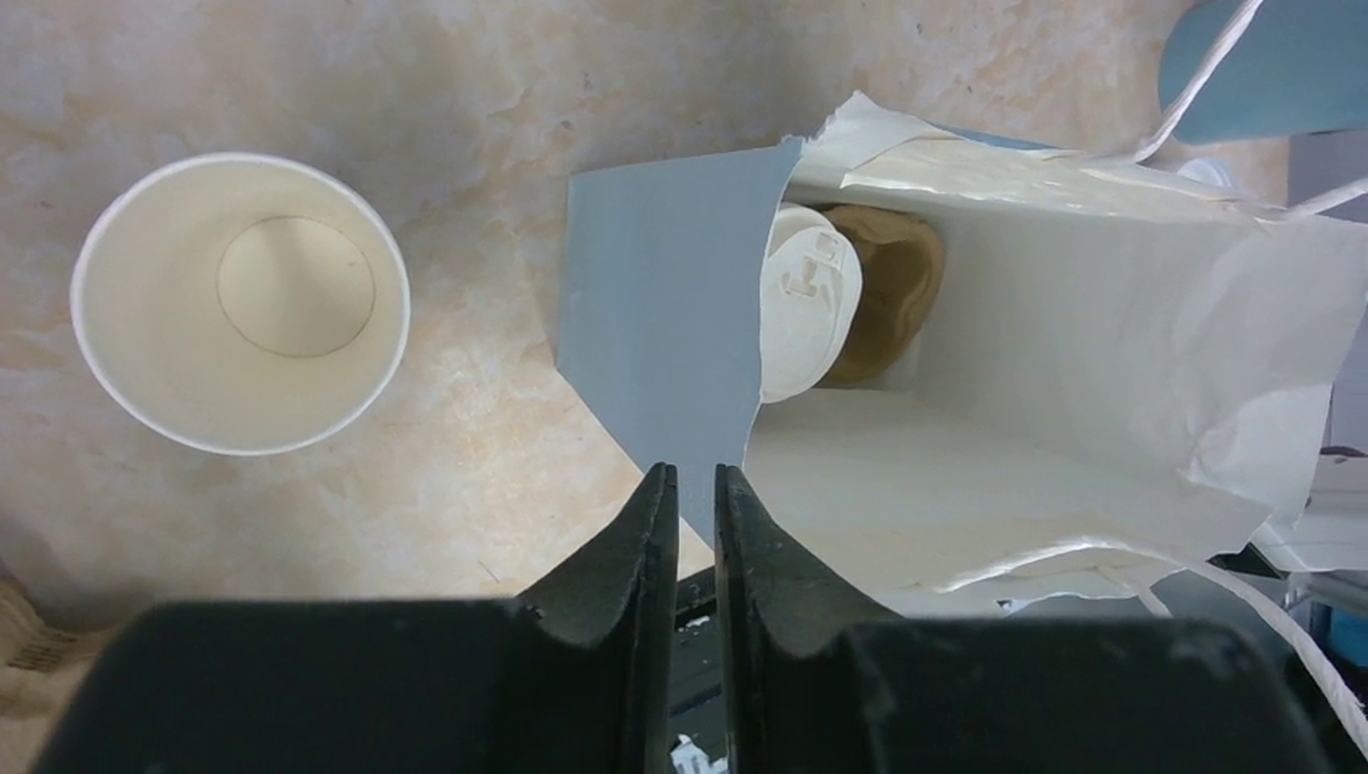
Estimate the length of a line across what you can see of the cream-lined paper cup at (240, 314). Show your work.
Physical size ≈ 9.0 cm
Edge pixels: (240, 153), (240, 453)
Size in pixels = 453 - 153 = 300 px
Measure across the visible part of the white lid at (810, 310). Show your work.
Physical size ≈ 8.3 cm
Edge pixels: (810, 210), (810, 386)
Size in pixels = 386 - 210 = 176 px
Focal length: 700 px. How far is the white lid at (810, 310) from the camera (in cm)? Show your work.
Distance from the camera = focal length * physical size / size in pixels = 700 * 8.3 / 176 = 33.0 cm
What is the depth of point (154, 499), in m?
0.34
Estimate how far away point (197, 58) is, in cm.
31.3
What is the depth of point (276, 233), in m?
0.29
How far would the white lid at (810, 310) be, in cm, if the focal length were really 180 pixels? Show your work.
Distance from the camera = focal length * physical size / size in pixels = 180 * 8.3 / 176 = 8.5 cm
